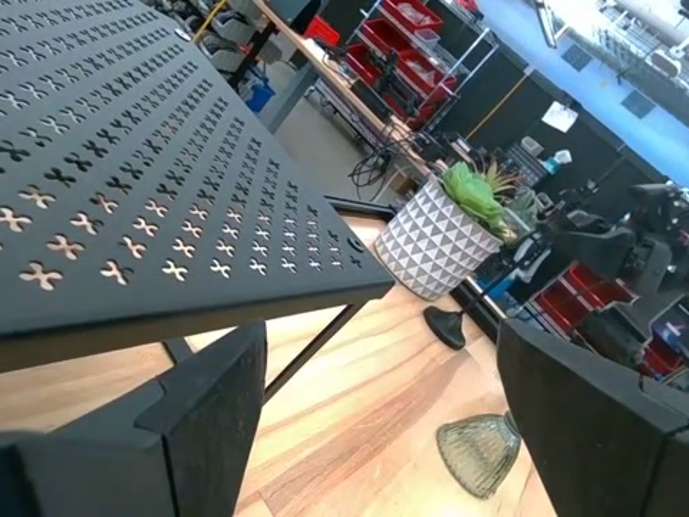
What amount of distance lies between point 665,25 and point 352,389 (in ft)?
15.18

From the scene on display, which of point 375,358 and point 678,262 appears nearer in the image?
point 375,358

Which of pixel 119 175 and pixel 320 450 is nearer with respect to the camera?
pixel 119 175

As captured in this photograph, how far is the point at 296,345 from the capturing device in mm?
369

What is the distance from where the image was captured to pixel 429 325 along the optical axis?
1.921ft

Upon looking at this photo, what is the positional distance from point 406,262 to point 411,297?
0.05 meters

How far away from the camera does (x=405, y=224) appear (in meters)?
0.63

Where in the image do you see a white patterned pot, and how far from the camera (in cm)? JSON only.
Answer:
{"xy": [434, 239], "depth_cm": 60.1}

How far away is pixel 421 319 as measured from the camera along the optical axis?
58.6 centimetres

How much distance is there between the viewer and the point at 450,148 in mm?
2409

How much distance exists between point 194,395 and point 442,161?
2379 mm

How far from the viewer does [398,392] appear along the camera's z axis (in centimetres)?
42.1

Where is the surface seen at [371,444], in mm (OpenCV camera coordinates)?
(20, 137, 342)

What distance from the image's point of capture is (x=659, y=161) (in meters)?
4.09

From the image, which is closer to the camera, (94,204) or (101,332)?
(101,332)

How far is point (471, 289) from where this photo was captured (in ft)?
2.54

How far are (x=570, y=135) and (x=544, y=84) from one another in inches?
22.12

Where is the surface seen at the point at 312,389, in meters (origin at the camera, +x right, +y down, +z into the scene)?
(-0.024, 0.097, 0.343)
